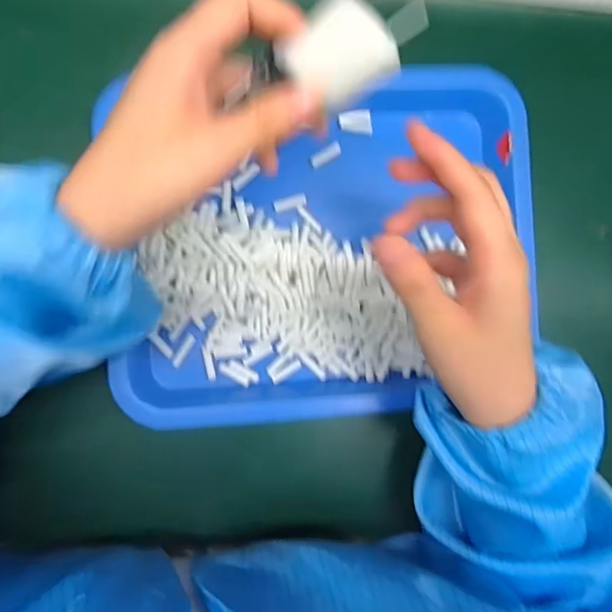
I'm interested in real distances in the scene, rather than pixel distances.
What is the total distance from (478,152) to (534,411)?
0.196 m

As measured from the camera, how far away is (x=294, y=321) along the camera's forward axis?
34.1cm

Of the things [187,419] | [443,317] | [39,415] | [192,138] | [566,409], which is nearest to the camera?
[192,138]

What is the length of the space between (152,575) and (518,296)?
0.230 m

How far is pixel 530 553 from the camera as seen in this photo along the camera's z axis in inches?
11.10

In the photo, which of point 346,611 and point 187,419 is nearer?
point 346,611

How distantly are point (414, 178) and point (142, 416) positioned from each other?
0.721 ft

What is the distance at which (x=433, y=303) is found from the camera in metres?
0.224

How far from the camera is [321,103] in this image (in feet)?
0.700

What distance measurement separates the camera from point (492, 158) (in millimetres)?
352

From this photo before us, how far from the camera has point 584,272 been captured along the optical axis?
42.0cm

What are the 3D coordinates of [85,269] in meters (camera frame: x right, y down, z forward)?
(-0.087, -0.015, 0.198)

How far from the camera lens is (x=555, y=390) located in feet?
0.851

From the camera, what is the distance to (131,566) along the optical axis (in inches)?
10.76

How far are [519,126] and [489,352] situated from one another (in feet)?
0.621

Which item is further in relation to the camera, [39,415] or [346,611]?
[39,415]

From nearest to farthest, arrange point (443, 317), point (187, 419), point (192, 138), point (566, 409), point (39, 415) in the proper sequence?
point (192, 138)
point (443, 317)
point (566, 409)
point (187, 419)
point (39, 415)

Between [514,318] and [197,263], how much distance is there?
7.86 inches

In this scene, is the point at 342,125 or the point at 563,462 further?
the point at 342,125

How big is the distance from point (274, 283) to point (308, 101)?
146 mm

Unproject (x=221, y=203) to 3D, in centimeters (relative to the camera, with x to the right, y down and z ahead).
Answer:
(-5.8, -7.0, 34.4)

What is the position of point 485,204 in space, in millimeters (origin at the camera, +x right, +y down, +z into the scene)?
(81, -46, 224)

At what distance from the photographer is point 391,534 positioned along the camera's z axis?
1.169ft
